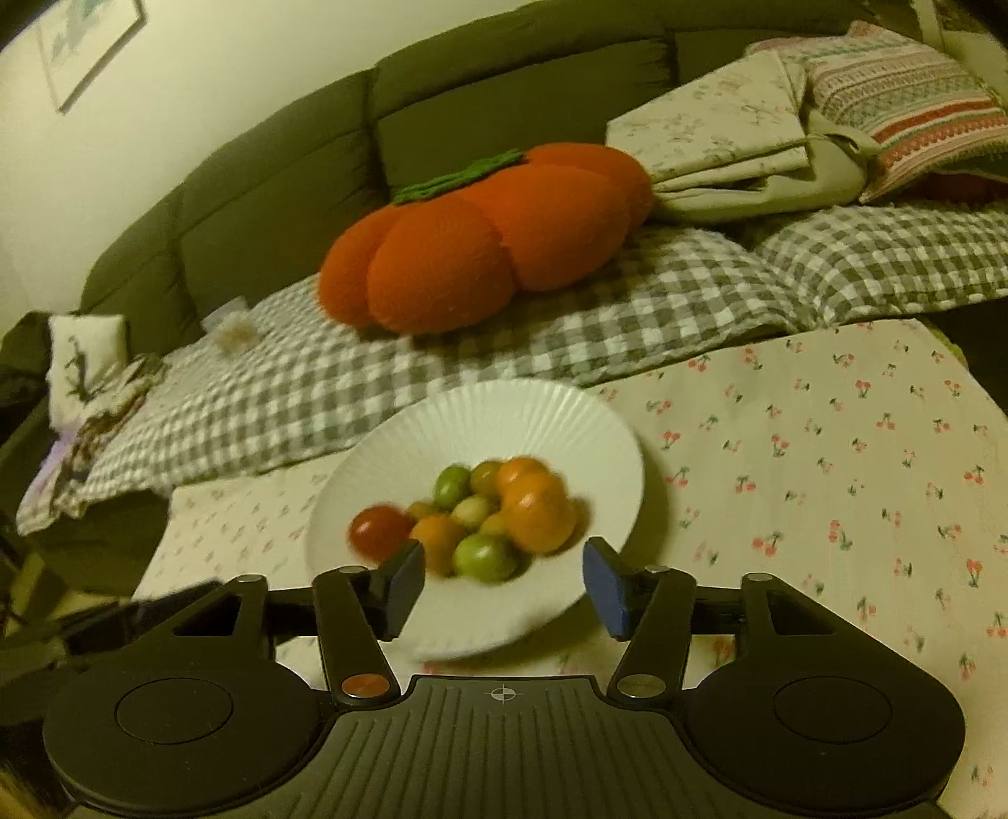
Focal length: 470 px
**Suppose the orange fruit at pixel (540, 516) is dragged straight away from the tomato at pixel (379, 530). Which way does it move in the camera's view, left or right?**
Right.

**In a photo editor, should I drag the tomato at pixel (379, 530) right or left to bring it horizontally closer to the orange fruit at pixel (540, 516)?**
Right.

